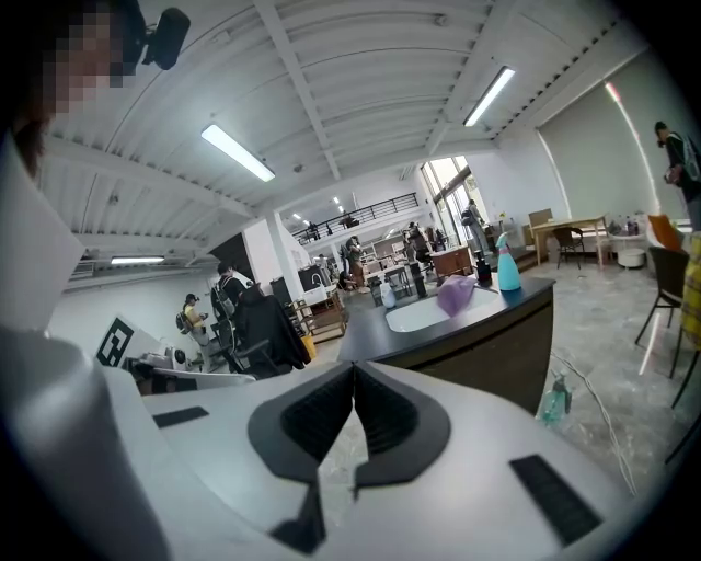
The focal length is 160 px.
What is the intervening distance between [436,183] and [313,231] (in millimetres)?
3717

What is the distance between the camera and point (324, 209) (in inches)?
171.41

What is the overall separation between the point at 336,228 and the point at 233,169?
113.17 inches

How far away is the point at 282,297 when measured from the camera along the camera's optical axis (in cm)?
340.2

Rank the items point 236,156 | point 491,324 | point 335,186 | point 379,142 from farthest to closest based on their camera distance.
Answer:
point 335,186 > point 379,142 > point 236,156 > point 491,324

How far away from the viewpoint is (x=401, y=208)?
4.277m

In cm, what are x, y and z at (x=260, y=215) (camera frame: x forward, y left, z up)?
(295.6, 188.9, 130.6)

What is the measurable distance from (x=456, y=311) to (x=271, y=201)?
3.509 metres

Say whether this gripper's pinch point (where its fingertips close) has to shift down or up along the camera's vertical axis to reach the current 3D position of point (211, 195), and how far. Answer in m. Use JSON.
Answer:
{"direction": "up", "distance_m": 1.354}

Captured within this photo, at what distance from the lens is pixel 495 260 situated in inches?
108.41

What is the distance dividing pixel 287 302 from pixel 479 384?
3471 millimetres

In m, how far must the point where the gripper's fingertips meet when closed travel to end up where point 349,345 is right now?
0.473

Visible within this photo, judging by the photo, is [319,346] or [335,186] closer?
[319,346]

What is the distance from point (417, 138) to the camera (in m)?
2.326

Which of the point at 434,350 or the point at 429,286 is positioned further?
the point at 429,286

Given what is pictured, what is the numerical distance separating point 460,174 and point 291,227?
4.889 metres

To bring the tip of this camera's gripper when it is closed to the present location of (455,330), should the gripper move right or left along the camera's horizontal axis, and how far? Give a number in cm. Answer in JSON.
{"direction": "right", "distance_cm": 28.7}

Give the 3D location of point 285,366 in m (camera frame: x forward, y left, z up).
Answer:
(1.195, 0.554, -0.699)

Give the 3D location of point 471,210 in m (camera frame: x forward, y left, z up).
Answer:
(3.224, -2.737, 1.612)

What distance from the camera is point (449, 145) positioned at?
8.224ft

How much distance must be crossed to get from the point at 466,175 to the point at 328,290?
459.7 cm

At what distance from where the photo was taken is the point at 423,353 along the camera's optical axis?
1.367 feet

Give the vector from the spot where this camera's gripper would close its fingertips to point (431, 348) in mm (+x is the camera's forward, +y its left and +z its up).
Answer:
(307, -219, -137)

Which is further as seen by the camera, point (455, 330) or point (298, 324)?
point (298, 324)

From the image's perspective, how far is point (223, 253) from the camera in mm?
3496

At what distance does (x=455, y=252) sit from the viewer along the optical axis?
2.633 metres

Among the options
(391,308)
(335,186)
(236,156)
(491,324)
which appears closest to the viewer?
(491,324)
